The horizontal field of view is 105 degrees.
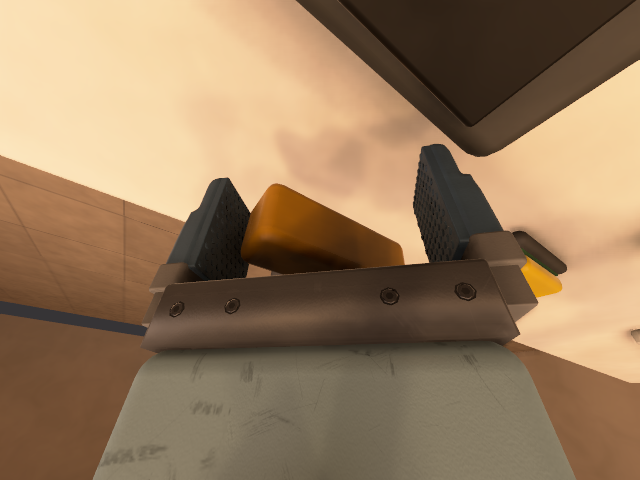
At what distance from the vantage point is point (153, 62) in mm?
138

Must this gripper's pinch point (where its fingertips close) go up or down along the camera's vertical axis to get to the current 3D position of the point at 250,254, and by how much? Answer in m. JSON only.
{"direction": "down", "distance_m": 0.032}

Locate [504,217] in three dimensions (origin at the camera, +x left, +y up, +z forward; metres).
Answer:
(-0.172, 0.021, 0.228)

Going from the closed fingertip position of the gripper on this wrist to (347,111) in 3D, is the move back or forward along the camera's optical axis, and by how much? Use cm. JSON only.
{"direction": "forward", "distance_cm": 2.6}

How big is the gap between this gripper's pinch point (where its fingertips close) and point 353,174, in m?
0.077

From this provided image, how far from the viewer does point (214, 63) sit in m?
0.137

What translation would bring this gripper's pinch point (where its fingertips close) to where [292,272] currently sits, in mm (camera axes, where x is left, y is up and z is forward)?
(16, -41, -10)

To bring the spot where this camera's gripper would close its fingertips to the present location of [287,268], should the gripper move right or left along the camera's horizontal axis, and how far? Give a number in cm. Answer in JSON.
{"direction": "left", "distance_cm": 1.8}

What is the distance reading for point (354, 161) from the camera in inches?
7.32

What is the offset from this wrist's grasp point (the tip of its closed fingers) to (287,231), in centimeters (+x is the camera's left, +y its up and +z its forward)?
(1.6, -2.2, -2.7)

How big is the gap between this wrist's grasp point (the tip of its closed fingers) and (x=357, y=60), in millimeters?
74

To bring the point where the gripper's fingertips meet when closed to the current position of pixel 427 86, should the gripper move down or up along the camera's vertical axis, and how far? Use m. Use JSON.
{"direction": "up", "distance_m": 0.027}

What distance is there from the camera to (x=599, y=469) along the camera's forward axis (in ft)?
9.784

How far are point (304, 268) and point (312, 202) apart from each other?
0.032m

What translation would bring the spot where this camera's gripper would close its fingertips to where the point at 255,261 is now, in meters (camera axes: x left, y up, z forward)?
(0.033, -0.035, -0.017)

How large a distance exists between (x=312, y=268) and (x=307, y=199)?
0.109 ft

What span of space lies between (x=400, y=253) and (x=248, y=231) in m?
0.086

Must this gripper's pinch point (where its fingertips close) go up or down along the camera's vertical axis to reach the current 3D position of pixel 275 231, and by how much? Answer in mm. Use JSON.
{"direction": "down", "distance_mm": 22}

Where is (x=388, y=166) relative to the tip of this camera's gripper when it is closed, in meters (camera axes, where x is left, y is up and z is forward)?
(-0.050, 0.031, 0.059)

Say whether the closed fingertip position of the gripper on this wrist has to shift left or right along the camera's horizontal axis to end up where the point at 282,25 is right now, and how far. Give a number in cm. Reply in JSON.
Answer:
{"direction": "left", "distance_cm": 2.2}
